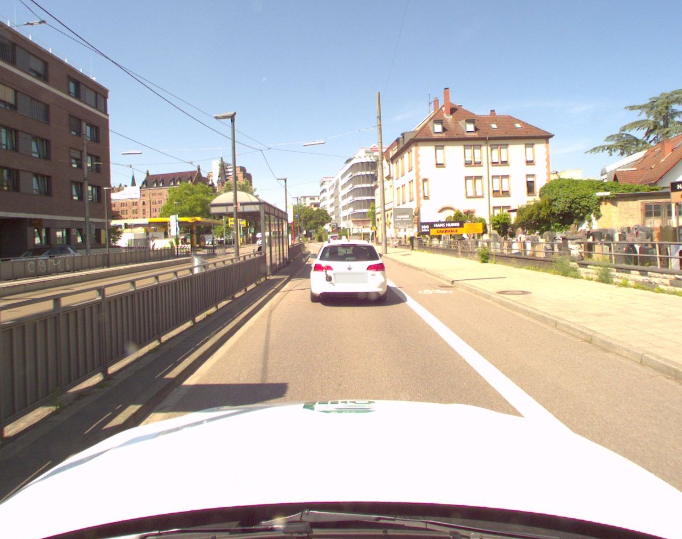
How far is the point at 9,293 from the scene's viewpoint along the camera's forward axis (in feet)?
50.1

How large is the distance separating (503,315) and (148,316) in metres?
6.15

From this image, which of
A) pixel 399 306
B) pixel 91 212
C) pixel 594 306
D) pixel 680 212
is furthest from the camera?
pixel 91 212

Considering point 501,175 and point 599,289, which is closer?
point 599,289

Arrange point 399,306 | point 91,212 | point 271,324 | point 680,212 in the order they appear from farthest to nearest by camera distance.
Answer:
point 91,212, point 680,212, point 399,306, point 271,324

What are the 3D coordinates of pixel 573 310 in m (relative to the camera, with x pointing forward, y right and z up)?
(8.02, 4.12, -0.70)

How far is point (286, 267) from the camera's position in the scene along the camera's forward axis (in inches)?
811

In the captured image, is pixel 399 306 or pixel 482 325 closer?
pixel 482 325

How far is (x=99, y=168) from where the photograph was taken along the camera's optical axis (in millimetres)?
42334

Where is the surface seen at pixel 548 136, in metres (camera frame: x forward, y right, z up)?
(47.59, 22.59, 14.44)

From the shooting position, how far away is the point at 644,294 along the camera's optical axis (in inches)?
358

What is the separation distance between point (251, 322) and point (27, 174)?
34.1 meters

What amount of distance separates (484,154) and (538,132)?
672 cm

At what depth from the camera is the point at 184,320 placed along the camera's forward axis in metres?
7.07

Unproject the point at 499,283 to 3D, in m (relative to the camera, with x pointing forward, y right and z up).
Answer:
(12.43, 4.38, -0.34)

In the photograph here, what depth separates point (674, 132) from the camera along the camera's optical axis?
2969 inches

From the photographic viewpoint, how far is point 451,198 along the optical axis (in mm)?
47062

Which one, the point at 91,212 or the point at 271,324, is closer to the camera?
the point at 271,324

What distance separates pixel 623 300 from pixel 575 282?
9.78 feet

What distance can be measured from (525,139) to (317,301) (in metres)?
45.7

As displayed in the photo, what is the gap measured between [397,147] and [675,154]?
29.5 m

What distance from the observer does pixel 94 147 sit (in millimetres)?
41644

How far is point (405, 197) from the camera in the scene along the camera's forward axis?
52298mm
